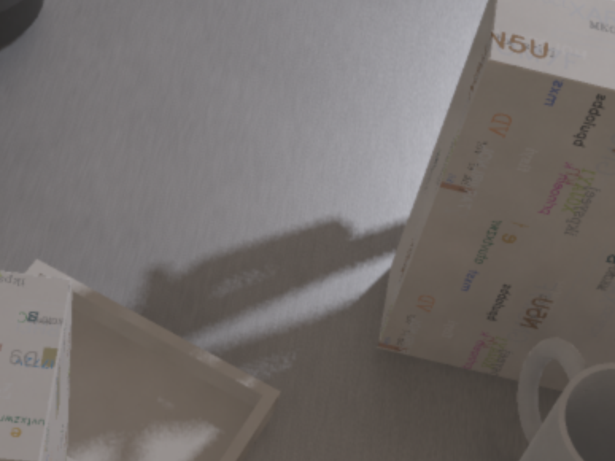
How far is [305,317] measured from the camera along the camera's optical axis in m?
0.69

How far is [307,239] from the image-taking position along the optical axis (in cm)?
72.7

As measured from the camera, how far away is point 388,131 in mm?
787

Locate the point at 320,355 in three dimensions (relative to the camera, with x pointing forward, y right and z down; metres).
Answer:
(0.681, 0.007, 0.065)

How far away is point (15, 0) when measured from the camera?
757 millimetres

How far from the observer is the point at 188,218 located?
2.368 feet

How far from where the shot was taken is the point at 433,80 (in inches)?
32.28

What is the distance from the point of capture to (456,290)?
0.64 meters

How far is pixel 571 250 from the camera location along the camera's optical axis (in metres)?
0.60

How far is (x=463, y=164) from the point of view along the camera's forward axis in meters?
0.57

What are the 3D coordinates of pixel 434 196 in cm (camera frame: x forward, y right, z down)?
(59.4, 5.8, -1.6)
